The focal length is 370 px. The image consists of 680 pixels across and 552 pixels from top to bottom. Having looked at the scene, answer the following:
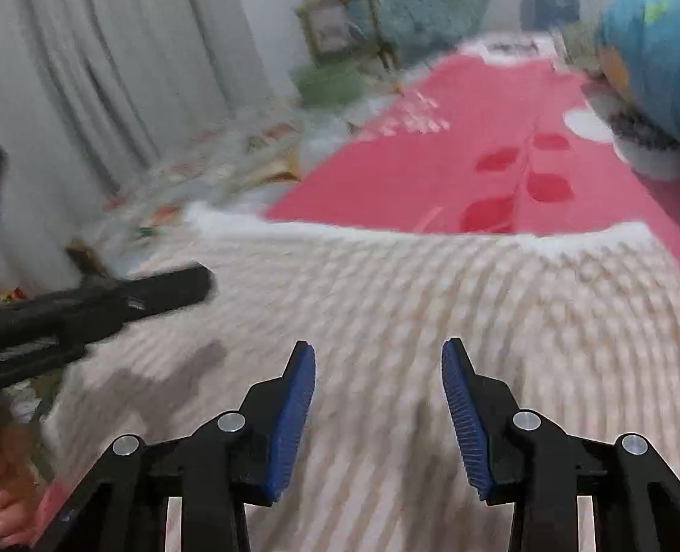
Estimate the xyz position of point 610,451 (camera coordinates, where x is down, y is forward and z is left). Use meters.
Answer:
(0.039, 0.055, -0.056)

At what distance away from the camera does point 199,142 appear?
0.907 m

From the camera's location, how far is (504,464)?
59mm

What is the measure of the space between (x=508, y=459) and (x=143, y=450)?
76mm

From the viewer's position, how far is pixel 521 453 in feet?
0.200

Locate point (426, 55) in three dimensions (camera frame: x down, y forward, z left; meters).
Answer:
(-1.411, 1.986, -0.525)

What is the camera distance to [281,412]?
0.084m

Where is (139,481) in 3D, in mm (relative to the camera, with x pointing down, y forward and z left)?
(43, 59, 42)

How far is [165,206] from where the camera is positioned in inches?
25.41

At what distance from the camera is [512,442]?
0.064 m

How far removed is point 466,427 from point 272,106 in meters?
1.016

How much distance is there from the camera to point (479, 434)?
0.069 metres

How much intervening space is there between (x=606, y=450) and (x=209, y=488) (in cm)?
8.1

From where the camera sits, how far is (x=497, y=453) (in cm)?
6.2

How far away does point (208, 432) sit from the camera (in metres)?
0.074
